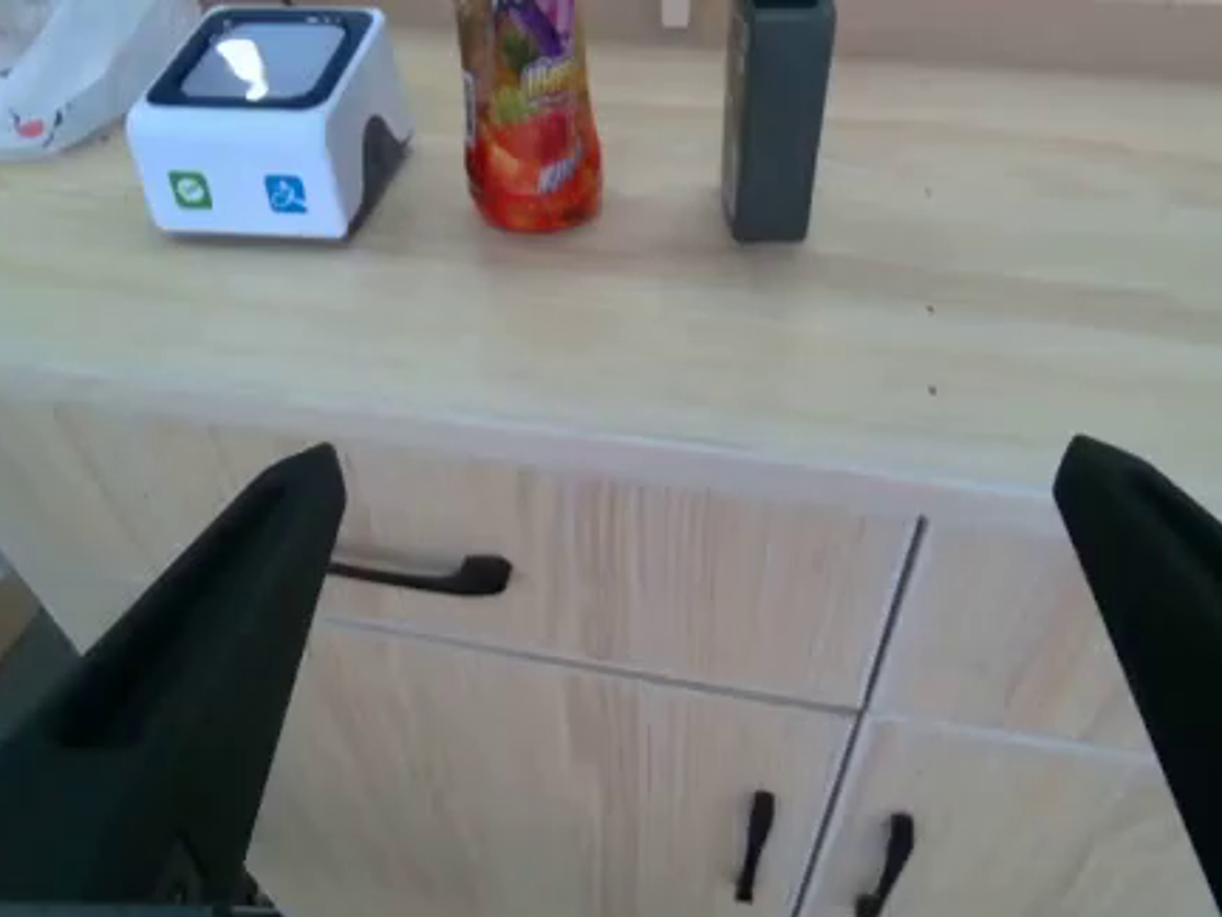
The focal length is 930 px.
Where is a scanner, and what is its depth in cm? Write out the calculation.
Position in the image: (272, 125)
Endpoints: (125, 124), (411, 124)
Span in pixels = 411 − 125 = 286 px
True span ≈ 13.1 cm
Depth = focal length × true span / span in pixels = 930 × 13.1 / 286 = 42.6 cm
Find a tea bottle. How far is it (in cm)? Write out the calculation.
Position in the image: (530, 117)
Endpoints: (465, 118), (592, 111)
Span in pixels = √((592 − 465)² + (118 − 111)²) = 127 px
True span ≈ 5.5 cm
Depth = focal length × true span / span in pixels = 930 × 5.5 / 127 = 40.3 cm
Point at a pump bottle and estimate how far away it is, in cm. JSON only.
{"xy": [776, 120], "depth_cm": 37.9}
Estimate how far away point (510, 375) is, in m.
0.37
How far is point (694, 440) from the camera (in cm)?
34.4
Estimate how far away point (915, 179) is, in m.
0.45
